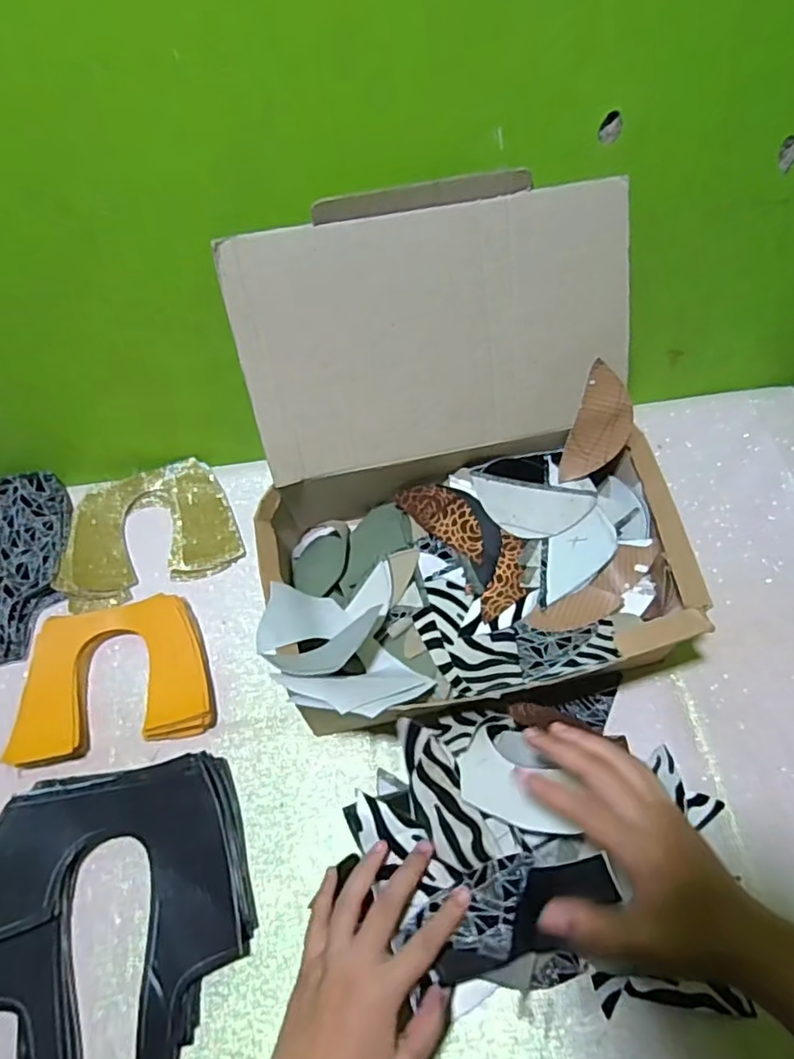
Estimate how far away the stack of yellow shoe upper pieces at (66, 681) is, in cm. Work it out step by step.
Endpoints: (1, 754), (216, 711)
Physical span ≈ 19.0 cm
Apparent span = √((216 − 1)² + (754 − 711)²) = 219 px
Focal length ≈ 620 px
Depth = focal length × physical span ÷ apparent span = 620 × 19.0 ÷ 219 = 53.8 cm
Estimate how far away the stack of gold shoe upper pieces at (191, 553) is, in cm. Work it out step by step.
Endpoints: (55, 586), (238, 525)
Physical span ≈ 19.2 cm
Apparent span = √((238 − 55)² + (586 − 525)²) = 193 px
Depth = focal length × physical span ÷ apparent span = 620 × 19.2 ÷ 193 = 61.7 cm
